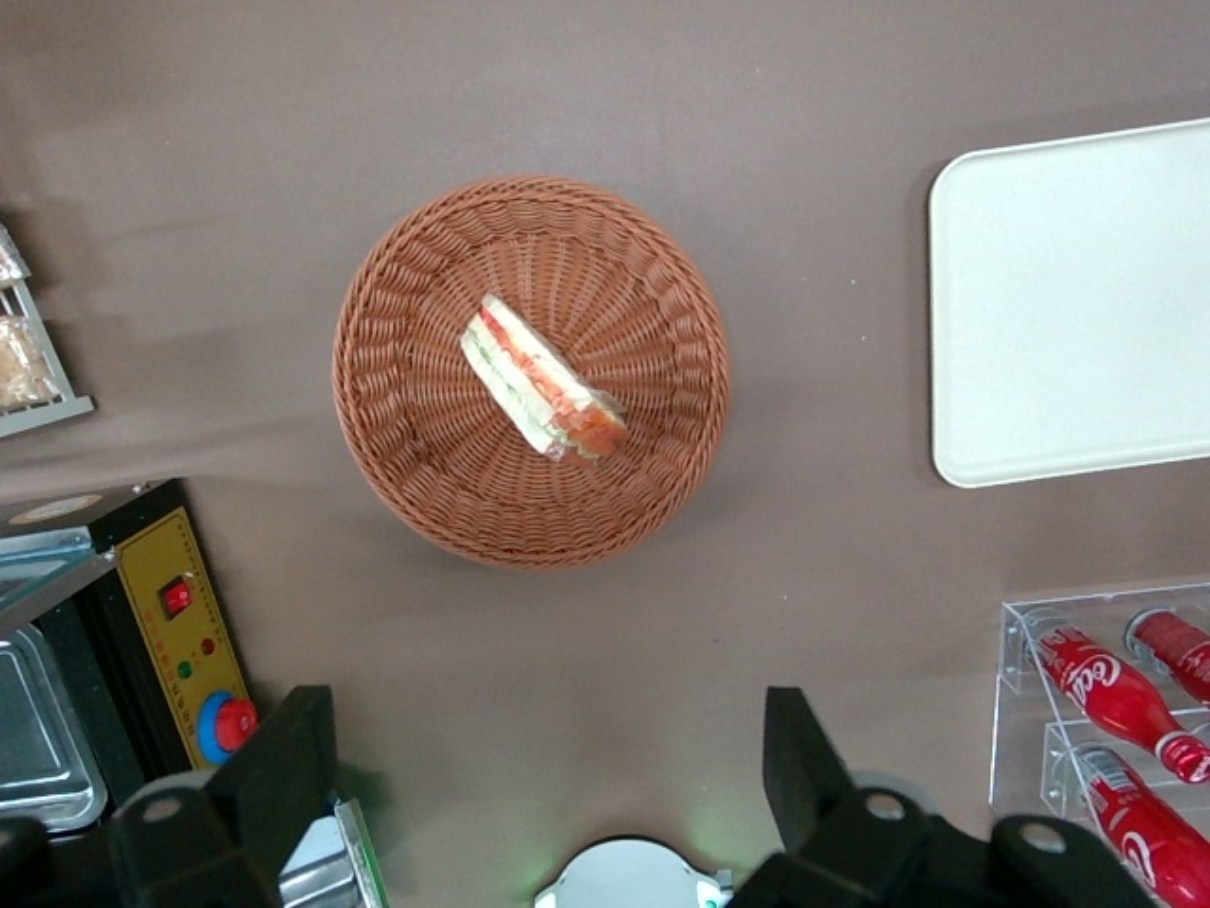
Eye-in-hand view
Does a rightward nudge carry the round reddish-brown basket at <418, 443> away from the centre or toward the centre of the image? Answer: toward the centre
To slide the cream tray at <1078, 301> away from the centre of the photo, which side of it should I push, left or right? Answer: left
